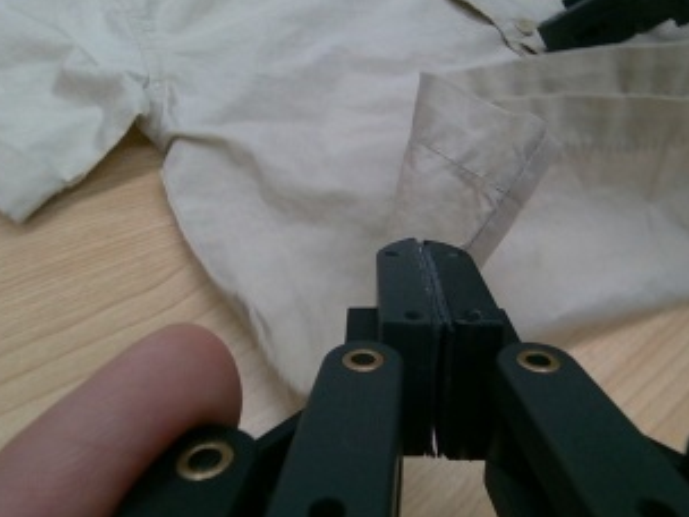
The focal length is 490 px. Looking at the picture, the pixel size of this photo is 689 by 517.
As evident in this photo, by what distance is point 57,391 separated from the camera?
138 mm

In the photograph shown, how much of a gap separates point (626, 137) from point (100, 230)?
192 millimetres

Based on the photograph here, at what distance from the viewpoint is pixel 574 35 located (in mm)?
216

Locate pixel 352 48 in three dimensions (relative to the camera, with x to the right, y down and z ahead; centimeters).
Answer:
(0.4, -10.1, 23.5)

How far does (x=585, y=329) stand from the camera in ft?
0.485

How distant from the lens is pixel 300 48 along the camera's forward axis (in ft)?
0.763

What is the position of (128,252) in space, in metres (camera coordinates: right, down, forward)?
(-0.071, -0.002, 0.166)

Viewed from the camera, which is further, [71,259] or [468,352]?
[71,259]

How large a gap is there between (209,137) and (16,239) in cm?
7.3

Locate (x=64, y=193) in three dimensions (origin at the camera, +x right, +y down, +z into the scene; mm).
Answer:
(-100, -23, 181)

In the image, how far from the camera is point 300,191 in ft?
0.579

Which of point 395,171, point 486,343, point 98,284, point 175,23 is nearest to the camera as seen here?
point 486,343

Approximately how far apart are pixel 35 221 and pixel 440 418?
0.158 metres

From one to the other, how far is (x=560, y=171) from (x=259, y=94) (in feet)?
0.419

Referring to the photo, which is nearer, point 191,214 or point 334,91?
point 191,214

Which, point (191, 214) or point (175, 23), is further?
point (175, 23)

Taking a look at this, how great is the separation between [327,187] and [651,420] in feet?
0.407

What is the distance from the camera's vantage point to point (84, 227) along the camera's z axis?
172mm

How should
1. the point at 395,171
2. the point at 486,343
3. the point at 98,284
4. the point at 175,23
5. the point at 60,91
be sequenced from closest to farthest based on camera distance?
the point at 486,343, the point at 98,284, the point at 395,171, the point at 60,91, the point at 175,23

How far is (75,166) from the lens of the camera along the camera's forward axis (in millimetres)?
183

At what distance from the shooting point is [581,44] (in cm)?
21.6

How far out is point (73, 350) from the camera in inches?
5.73
